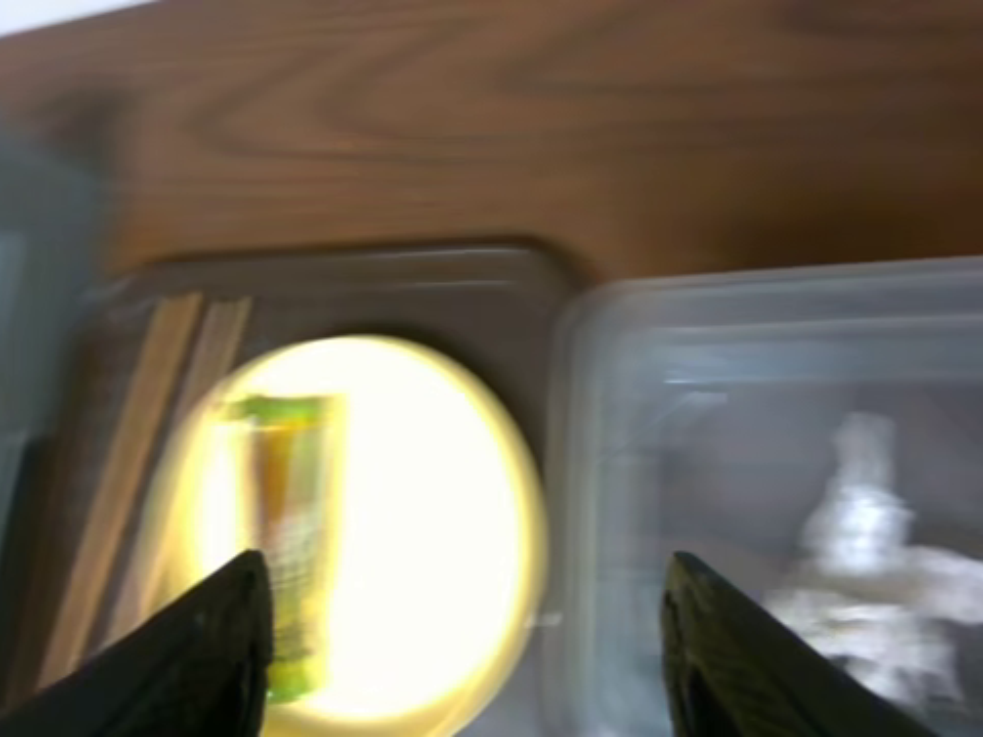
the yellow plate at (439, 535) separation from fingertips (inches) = 8
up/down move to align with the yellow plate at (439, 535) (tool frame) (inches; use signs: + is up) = -5
